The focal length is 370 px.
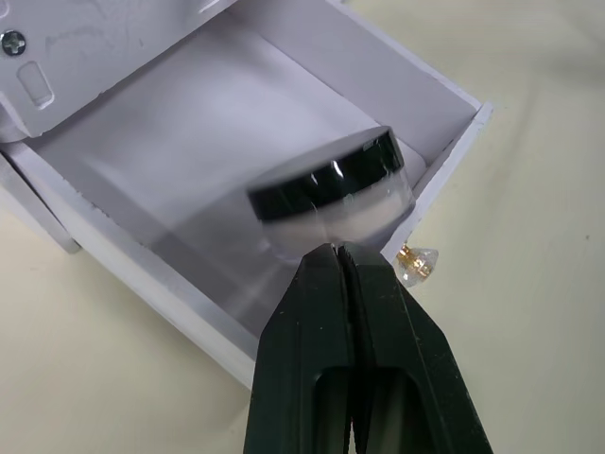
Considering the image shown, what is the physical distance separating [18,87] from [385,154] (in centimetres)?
9.5

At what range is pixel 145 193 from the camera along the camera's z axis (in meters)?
0.154

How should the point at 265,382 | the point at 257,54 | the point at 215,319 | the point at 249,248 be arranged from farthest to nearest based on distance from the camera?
1. the point at 257,54
2. the point at 249,248
3. the point at 215,319
4. the point at 265,382

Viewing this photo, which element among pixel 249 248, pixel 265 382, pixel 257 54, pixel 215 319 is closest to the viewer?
pixel 265 382

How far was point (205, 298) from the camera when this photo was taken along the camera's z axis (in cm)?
9.5

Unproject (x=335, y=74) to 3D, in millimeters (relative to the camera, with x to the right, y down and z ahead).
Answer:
(17, -76, 187)

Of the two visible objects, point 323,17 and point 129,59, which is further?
point 323,17

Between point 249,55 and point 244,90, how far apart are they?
21mm

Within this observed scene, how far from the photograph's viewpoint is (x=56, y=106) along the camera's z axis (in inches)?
3.88

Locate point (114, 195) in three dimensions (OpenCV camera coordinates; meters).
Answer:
(-0.076, -0.012, 0.150)

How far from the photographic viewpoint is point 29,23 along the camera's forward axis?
0.270 feet

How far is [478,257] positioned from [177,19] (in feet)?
0.561

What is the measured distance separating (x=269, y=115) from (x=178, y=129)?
4.5 centimetres

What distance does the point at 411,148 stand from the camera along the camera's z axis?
187 mm

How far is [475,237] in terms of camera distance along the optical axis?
7.72 inches

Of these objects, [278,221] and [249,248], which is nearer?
[278,221]

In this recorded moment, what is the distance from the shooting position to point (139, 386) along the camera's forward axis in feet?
0.435

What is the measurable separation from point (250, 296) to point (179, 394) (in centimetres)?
4.3

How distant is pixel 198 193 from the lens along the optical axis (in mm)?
159

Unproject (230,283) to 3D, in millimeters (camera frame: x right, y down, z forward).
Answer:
(-28, 22, 142)

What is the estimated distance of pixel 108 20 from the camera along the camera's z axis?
0.099m

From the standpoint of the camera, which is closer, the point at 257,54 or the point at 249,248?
the point at 249,248

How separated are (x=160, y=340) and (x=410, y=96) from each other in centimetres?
15.0
